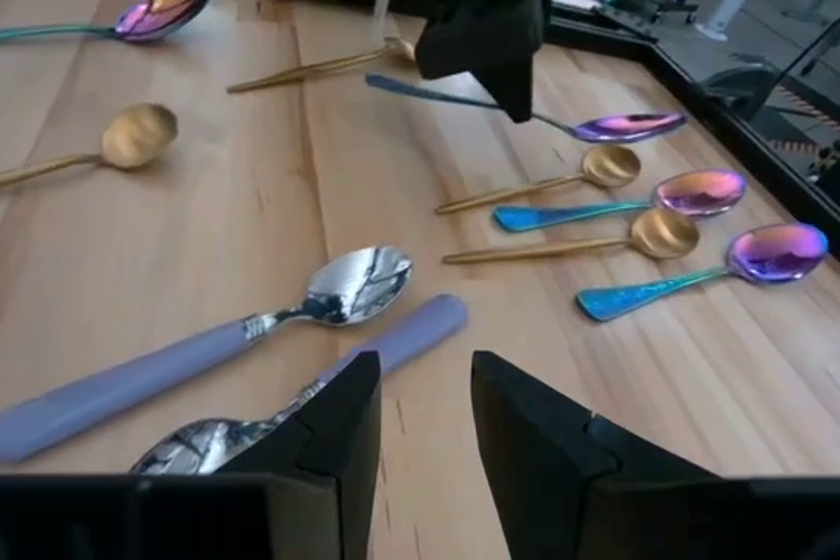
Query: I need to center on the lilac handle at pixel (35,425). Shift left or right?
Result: left
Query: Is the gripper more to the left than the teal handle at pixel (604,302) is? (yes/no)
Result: yes
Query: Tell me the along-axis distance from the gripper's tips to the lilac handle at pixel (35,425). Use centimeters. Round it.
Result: roughly 4 cm
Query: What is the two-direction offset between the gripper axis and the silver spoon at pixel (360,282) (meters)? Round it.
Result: left 0.02 m, then down 0.02 m
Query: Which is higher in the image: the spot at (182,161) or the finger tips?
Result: the spot at (182,161)
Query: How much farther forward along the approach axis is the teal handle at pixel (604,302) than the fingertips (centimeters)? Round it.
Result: roughly 16 cm
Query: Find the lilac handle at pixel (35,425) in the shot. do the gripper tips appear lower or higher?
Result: higher
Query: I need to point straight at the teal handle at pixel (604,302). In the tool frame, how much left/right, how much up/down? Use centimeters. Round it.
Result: right 11 cm, then down 5 cm
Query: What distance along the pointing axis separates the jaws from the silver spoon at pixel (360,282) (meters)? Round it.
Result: roughly 0.11 m
